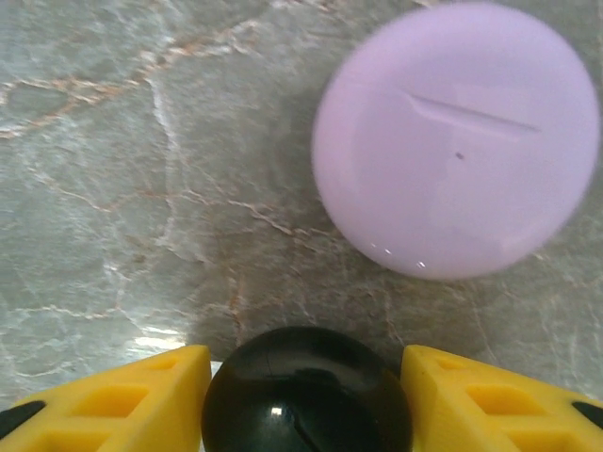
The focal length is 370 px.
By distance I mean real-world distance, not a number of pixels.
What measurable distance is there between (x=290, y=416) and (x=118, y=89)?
81mm

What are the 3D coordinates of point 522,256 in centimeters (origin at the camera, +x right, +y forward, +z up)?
(4.0, 6.7, -0.6)

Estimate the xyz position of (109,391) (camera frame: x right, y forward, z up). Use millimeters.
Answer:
(-38, 70, -33)

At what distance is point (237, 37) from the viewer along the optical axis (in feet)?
0.259

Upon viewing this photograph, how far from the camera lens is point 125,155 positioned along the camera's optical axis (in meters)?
0.088

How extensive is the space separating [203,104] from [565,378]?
10.9 cm

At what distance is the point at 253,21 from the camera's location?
0.078 metres

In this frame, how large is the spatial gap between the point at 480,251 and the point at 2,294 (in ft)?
0.400

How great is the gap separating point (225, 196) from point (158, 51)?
0.035 m

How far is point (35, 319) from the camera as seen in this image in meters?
0.102

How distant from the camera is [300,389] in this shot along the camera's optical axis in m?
0.074

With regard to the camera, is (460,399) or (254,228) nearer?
(460,399)

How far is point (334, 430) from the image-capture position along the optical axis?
0.071 metres

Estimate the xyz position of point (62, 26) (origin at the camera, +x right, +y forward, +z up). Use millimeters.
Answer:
(-55, 82, 44)

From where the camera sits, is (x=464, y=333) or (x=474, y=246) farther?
(x=464, y=333)

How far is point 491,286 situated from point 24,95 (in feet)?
0.394

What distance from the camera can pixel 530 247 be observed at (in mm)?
65

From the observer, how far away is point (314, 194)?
0.280 feet

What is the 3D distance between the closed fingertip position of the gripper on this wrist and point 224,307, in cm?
2.5

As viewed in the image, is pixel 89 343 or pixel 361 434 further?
pixel 89 343

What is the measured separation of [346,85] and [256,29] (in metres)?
0.030

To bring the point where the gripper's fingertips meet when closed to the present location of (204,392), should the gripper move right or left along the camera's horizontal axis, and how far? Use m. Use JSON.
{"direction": "left", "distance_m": 0.024}

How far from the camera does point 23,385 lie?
10.9 centimetres

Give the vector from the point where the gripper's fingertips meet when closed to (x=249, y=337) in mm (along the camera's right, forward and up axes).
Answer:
(-15, 3, 5)
